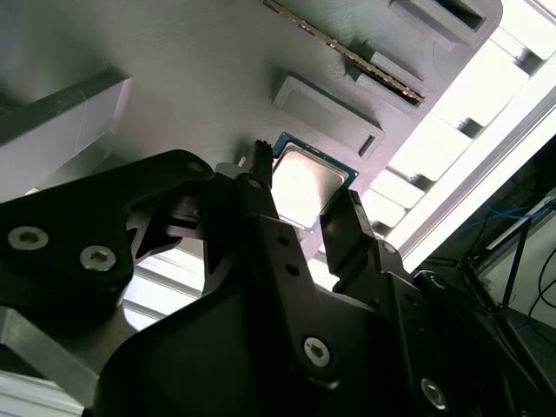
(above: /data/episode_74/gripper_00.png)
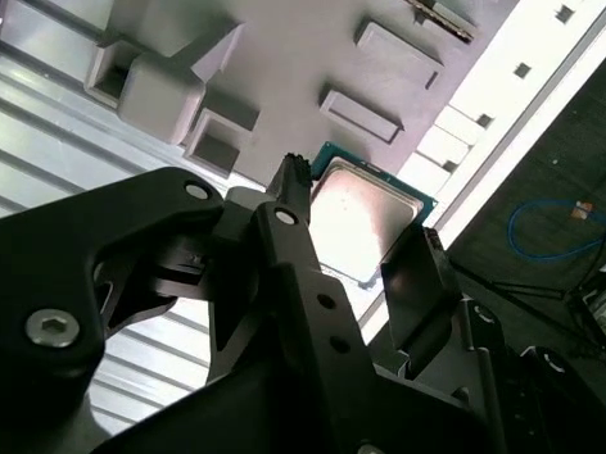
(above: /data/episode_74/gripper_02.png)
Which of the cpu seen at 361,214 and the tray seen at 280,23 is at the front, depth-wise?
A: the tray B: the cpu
B: the cpu
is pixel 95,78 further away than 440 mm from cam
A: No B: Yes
A: No
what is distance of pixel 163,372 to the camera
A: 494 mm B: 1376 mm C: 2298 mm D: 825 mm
A: 494 mm
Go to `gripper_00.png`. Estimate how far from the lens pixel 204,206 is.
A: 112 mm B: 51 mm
A: 112 mm
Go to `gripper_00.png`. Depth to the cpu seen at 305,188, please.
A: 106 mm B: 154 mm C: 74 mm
B: 154 mm
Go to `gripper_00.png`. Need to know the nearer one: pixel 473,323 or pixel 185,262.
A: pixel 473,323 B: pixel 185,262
A: pixel 473,323
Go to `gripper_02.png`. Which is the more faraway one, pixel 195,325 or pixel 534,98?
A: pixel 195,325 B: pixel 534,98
A: pixel 195,325
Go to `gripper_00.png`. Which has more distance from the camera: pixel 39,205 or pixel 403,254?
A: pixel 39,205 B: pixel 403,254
B: pixel 403,254
